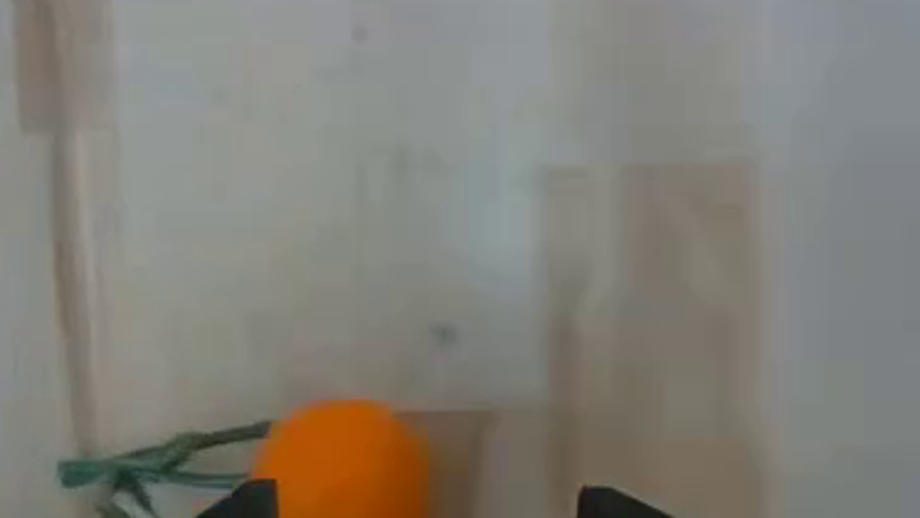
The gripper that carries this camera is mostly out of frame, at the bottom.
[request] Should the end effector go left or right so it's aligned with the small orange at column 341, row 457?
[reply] I'd say left.
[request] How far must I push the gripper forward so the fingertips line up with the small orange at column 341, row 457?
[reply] Looks like 29 millimetres.
